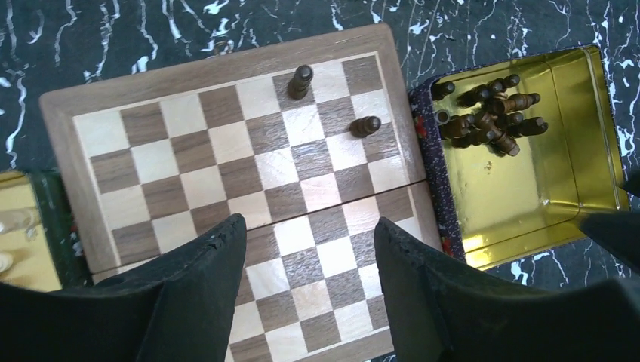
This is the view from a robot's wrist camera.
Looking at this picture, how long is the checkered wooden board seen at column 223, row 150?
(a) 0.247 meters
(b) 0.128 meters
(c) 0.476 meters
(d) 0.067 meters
a
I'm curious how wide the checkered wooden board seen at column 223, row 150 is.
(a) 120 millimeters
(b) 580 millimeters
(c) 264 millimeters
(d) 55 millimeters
a
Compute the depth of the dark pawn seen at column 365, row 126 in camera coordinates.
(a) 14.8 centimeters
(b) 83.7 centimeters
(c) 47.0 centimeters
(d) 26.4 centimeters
d
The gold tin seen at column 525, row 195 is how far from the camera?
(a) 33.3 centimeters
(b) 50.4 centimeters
a
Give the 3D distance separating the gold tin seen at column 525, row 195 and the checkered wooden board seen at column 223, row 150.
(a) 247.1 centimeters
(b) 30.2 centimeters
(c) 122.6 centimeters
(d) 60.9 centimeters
b
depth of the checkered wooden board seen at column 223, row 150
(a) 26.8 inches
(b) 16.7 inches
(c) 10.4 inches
c
